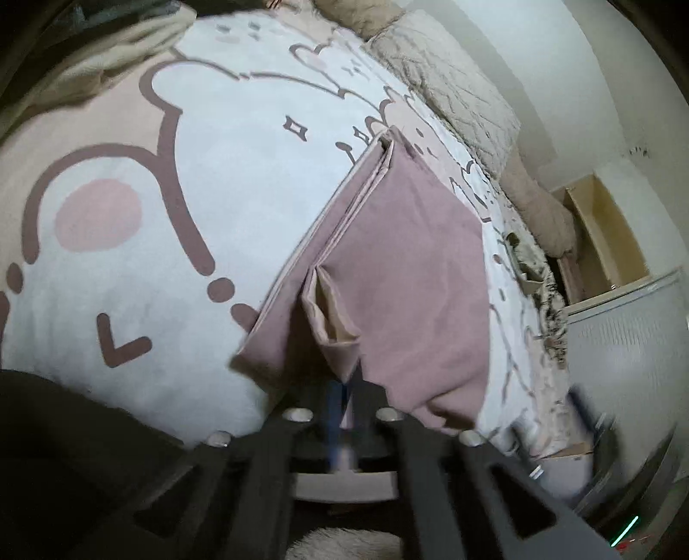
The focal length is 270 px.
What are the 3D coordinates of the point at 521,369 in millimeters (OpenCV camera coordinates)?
(341, 142, 402)

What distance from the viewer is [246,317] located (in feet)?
0.43

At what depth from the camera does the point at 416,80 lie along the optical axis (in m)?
0.56

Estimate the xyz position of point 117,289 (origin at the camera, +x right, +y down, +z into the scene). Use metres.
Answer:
(-0.102, -0.002, 0.089)

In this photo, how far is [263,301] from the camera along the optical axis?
0.455 ft

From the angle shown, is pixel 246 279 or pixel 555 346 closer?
pixel 246 279

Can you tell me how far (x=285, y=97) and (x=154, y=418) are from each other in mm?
288

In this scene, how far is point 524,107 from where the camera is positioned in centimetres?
84.9

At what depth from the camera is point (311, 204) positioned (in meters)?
0.18

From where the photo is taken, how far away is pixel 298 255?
0.16m

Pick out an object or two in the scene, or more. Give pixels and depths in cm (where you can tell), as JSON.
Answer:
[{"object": "mauve cloth", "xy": [409, 263], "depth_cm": 21.7}, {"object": "bedsheet", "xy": [215, 151], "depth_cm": 14.1}, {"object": "wooden shelf", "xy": [603, 228]}]

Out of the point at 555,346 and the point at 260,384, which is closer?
the point at 260,384

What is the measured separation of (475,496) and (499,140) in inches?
42.26

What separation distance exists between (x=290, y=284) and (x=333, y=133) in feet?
0.62

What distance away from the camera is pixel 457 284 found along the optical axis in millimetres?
255

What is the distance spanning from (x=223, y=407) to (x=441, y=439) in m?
0.10

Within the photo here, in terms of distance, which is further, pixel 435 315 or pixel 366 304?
pixel 435 315

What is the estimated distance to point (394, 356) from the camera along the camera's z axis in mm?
176
